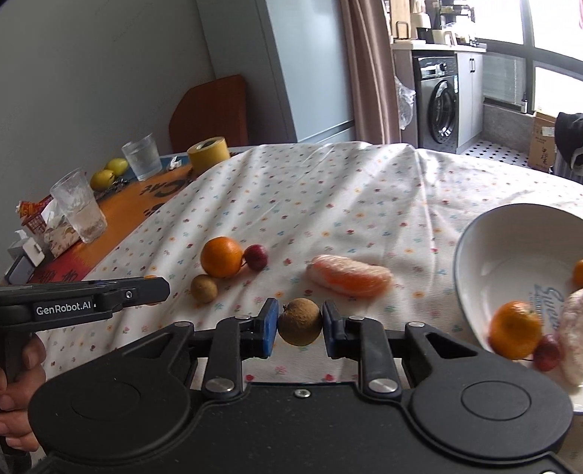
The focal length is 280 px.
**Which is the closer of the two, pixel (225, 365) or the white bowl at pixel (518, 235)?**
pixel (225, 365)

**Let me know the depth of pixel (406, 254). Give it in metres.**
0.241 metres

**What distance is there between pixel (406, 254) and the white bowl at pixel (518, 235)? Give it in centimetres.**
11.6 centimetres

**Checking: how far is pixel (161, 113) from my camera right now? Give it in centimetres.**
112.6 centimetres

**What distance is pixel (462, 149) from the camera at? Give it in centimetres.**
187.8 centimetres

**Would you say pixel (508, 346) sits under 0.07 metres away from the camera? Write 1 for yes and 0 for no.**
0

